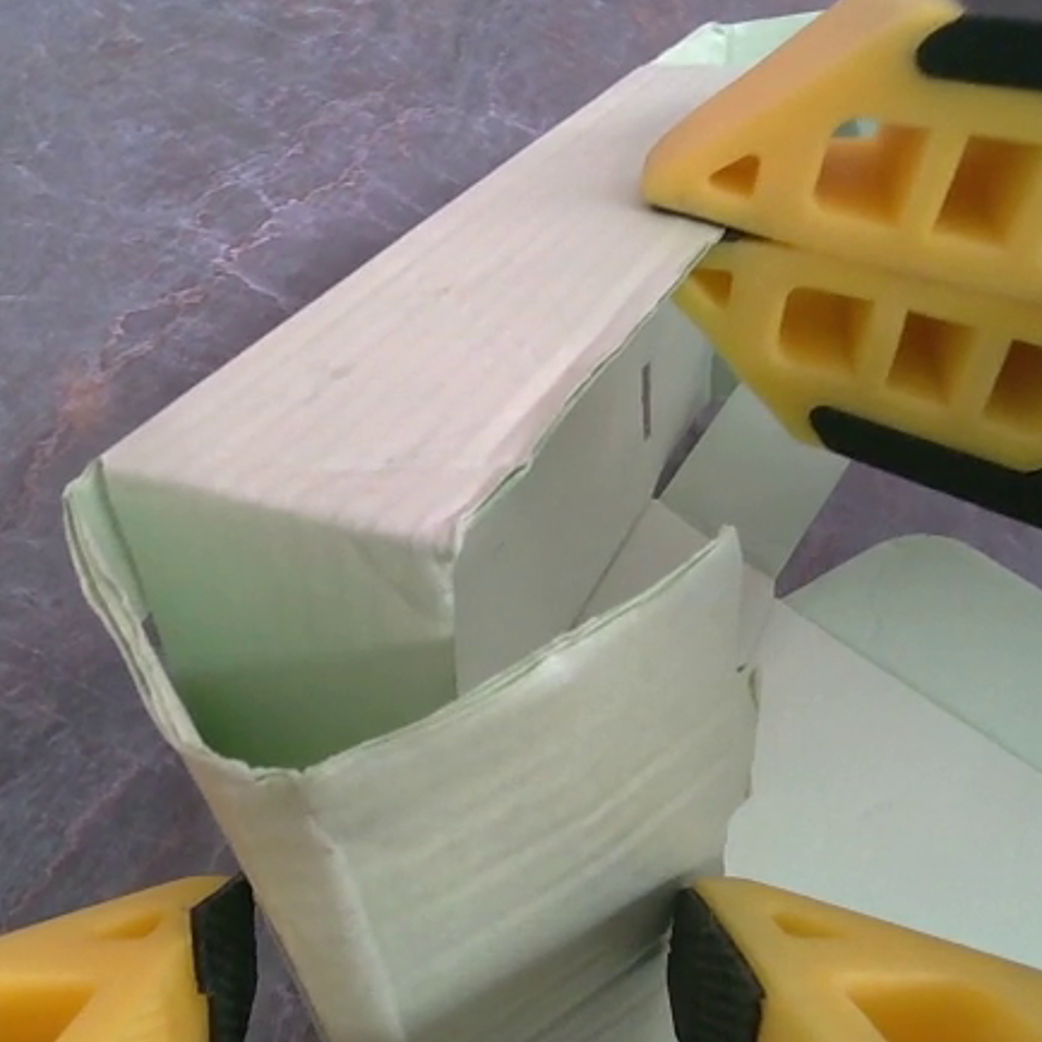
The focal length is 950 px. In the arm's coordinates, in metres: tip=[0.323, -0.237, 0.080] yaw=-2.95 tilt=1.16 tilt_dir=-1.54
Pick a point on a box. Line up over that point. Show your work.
Box: at (361, 502)
Spot straight below the gripper: (466, 920)
Gap right in the image ~ -0.020 m
Gap up in the image ~ 0.019 m
Image right, in the arm's axes = (cos(yaw), sin(yaw)) = (cos(-2.95), sin(-2.95)) = (-0.982, -0.190)
Image up, in the arm's axes = (-sin(yaw), cos(yaw)) = (0.190, -0.982)
Move = gap right * image right + gap up * image up = -0.020 * (-0.982, -0.190) + 0.019 * (0.190, -0.982) = (0.023, -0.015) m
Target = tip + move = (0.323, -0.237) + (0.023, -0.015) = (0.346, -0.252) m
Distance to move = sqrt(0.023**2 + (-0.015)**2) = 0.027 m
Already lined up (within 0.02 m)? 0.027 >= 0.02, so no
